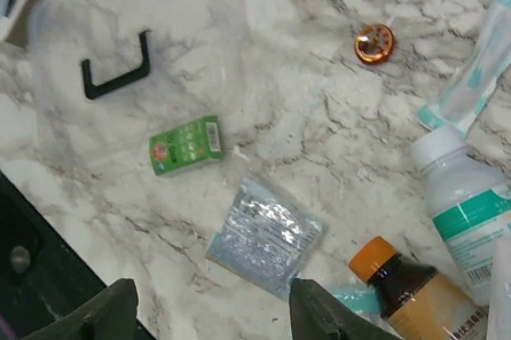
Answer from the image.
<question>Would you say the green box seen at column 191, row 145 is left or right of the gripper?</question>
<answer>left</answer>
<question>Quick check: fingertips to the green box seen at column 191, row 145, along the approach axis, how far? I need it in metres. Digits only.</question>
<answer>0.193</answer>
